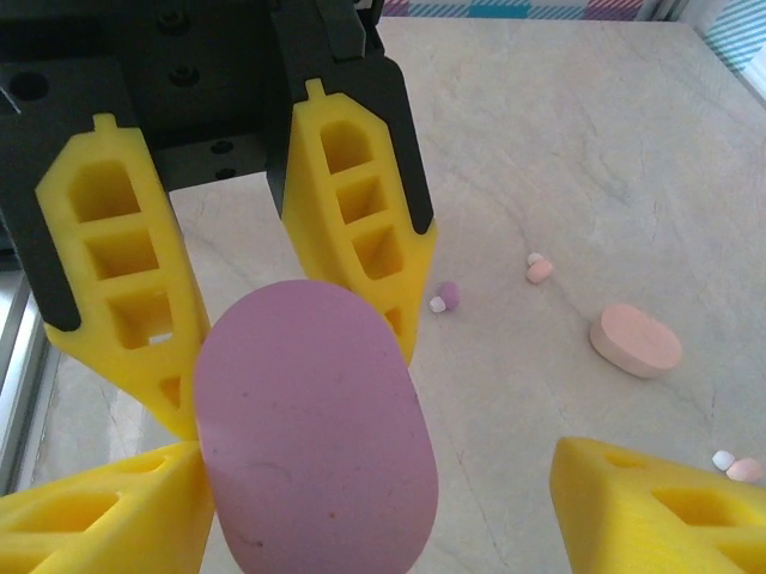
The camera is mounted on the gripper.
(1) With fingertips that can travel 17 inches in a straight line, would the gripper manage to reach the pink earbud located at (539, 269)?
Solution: Yes
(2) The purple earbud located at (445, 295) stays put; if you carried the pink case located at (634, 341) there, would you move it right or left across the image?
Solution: Left
